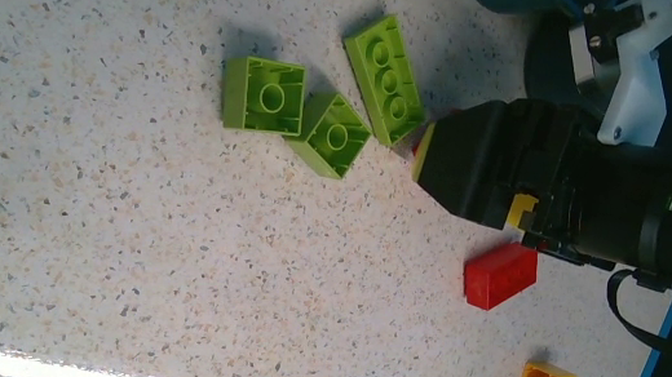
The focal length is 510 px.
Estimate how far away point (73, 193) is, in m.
0.207
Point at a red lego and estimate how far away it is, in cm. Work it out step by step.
Location: (502, 273)
Endpoints: (491, 252), (511, 295)
Apparent span = √((511 - 491)² + (295 - 252)²) = 47 px
Actual span ≈ 3.7 cm
Depth = focal length · actual span / apparent span = 510 · 3.7 / 47 = 40.1 cm
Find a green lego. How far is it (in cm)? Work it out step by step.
Location: (375, 50)
Endpoints: (368, 27), (404, 134)
Apparent span = √((404 - 368)² + (134 - 27)²) = 113 px
Actual span ≈ 6.4 cm
Depth = focal length · actual span / apparent span = 510 · 6.4 / 113 = 28.9 cm
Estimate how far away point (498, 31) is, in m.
0.340
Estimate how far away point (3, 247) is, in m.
0.196
